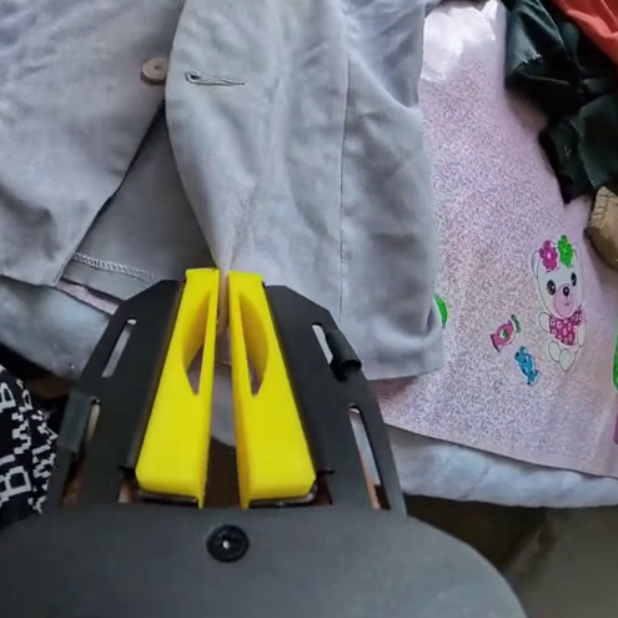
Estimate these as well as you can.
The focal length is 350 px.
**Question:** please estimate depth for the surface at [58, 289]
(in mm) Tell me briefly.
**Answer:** 200 mm from the camera.

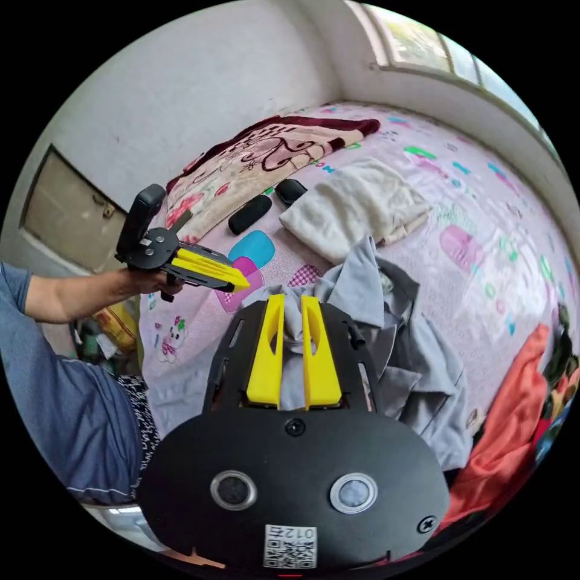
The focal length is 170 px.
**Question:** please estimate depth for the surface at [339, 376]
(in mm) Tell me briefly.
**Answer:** 65 mm from the camera.

